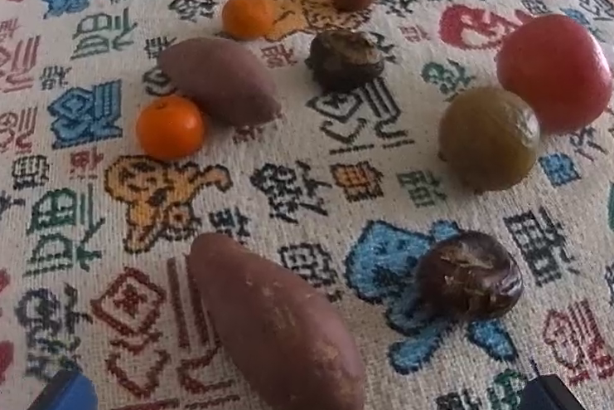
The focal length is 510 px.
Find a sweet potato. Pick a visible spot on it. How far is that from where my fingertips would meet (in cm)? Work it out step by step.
Where the fingertips would meet: pixel (303, 363), depth ≈ 13.1 cm
Sweet potato: pixel (277, 326), depth ≈ 15.8 cm
Ahead = object depth - fingertip depth = 15.8 - 13.1 = 2.7 cm
Right of the fingertips ≈ -0.8 cm
Down from the fingertips ≈ -0.4 cm
Total distance = sqrt(ahead^2 + right^2 + down^2) = sqrt(2.7^2 + (-0.8)^2 + (-0.4)^2) = 2.8 cm
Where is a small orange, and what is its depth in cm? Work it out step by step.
Location: (171, 128)
Edge pixels: (137, 136), (203, 120)
Apparent span = sqrt((203 - 137)^2 + (136 - 120)^2) = 68 px
Physical span ≈ 3.3 cm
Distance from the camera = focal length * physical span / apparent span = 510 * 3.3 / 68 = 24.8 cm
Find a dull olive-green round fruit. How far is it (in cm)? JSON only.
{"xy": [488, 128], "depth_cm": 21.1}
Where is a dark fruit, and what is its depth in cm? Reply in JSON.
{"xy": [470, 277], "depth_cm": 18.3}
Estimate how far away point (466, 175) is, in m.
0.229
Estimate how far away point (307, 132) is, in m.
0.258
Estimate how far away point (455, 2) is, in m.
0.347
